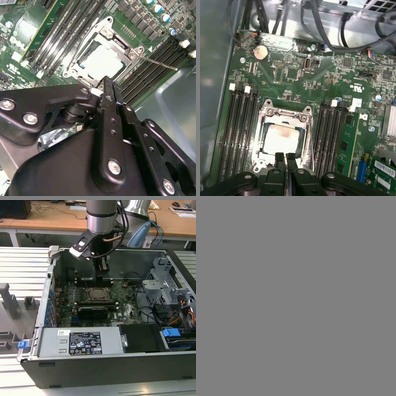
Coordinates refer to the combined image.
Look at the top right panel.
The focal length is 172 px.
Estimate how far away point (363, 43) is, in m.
0.25
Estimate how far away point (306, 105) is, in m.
0.24
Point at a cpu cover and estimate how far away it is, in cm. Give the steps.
Position in the image: (285, 116)
Opposite edges: (254, 135), (311, 134)
Size in the image = √((311 - 254)² + (135 - 134)²) = 57 px
Physical size ≈ 7.8 cm
Depth = focal length × physical size / size in the image = 172 × 7.8 / 57 = 23.5 cm
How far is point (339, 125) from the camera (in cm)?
23.5
